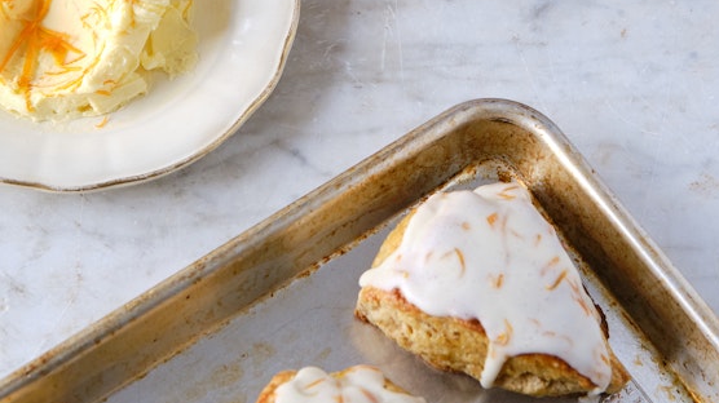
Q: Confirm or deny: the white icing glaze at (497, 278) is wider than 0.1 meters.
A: no
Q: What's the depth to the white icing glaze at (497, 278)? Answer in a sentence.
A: The estimated depth of the white icing glaze at (497, 278) from the camera is 73 centimeters.
